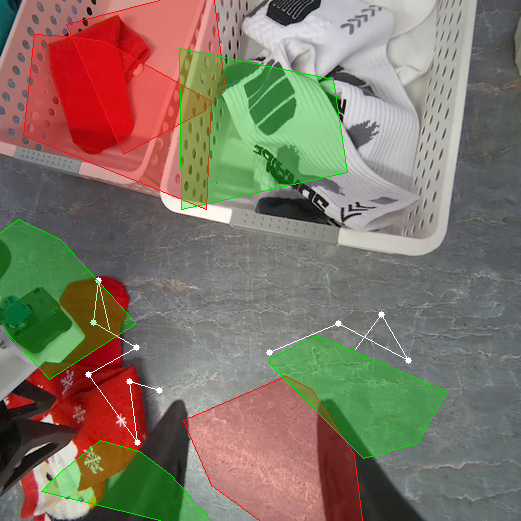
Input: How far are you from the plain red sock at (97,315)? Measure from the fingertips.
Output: 282 millimetres.
